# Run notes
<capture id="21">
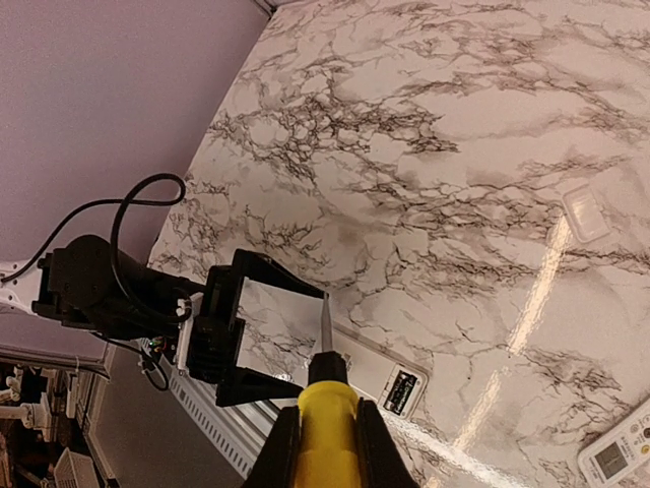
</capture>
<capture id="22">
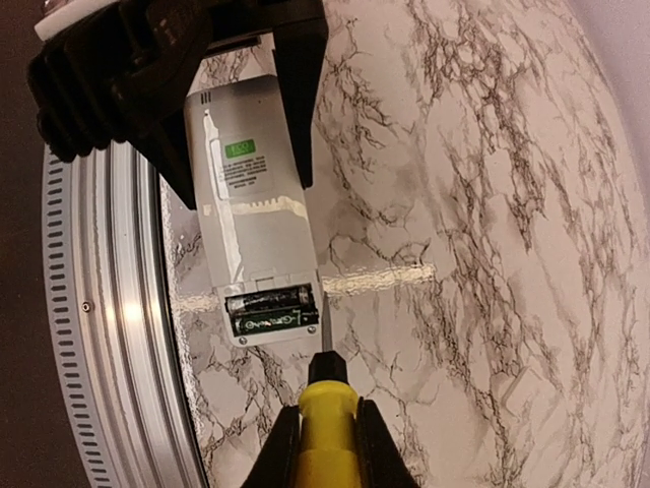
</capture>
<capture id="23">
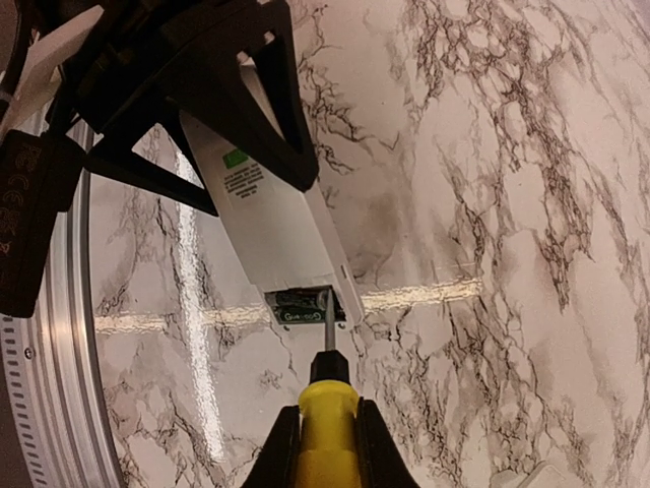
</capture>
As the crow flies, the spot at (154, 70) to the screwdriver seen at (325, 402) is 10.8 cm.
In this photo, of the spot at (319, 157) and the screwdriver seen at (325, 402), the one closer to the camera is the screwdriver seen at (325, 402).
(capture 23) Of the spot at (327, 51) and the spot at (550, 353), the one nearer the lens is the spot at (550, 353).
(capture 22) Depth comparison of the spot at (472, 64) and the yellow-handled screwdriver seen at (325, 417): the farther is the spot at (472, 64).
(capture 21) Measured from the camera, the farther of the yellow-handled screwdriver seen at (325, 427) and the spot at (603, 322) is the spot at (603, 322).
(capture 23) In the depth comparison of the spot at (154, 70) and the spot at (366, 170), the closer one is the spot at (154, 70).
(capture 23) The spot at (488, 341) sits 23.4 cm from the camera.
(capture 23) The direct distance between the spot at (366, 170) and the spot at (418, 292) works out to 9.6 cm.
